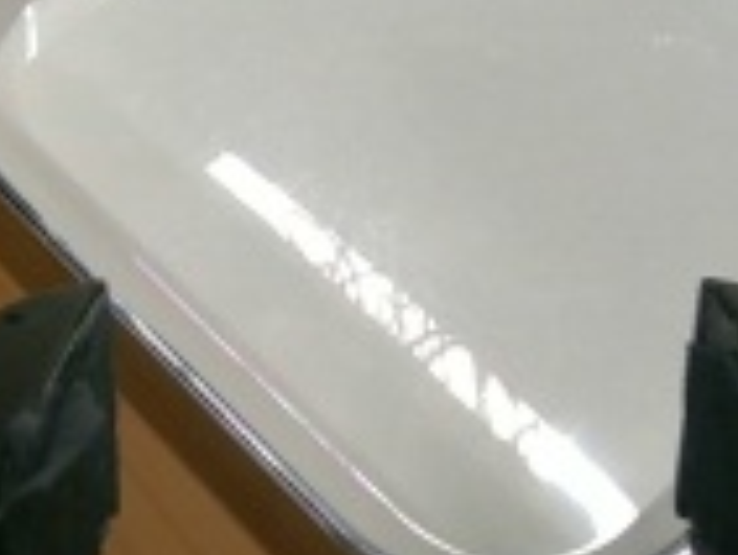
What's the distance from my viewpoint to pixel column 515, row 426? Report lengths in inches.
Pixel column 515, row 426 is at a depth of 6.1 in.
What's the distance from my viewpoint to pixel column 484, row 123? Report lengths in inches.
Pixel column 484, row 123 is at a depth of 7.0 in.
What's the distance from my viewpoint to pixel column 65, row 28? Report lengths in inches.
Pixel column 65, row 28 is at a depth of 7.8 in.
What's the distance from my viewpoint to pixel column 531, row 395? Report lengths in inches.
Pixel column 531, row 395 is at a depth of 6.1 in.
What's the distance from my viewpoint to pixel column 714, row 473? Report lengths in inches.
Pixel column 714, row 473 is at a depth of 3.7 in.
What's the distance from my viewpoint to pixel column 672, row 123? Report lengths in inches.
Pixel column 672, row 123 is at a depth of 6.8 in.
